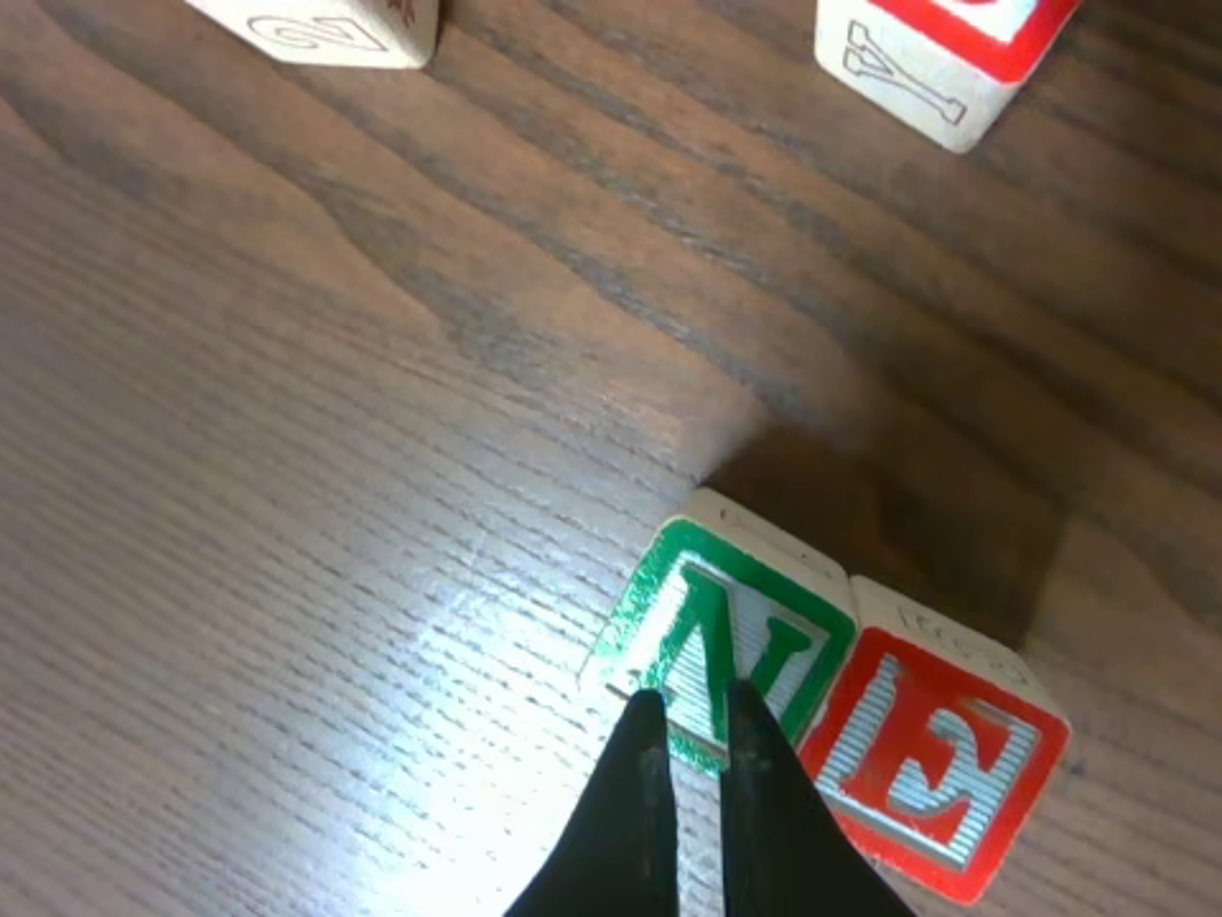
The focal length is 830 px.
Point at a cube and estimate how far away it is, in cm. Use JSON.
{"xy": [938, 739], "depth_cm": 10.8}
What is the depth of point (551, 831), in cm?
14.9
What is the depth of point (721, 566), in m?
0.110
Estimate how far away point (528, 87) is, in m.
0.139
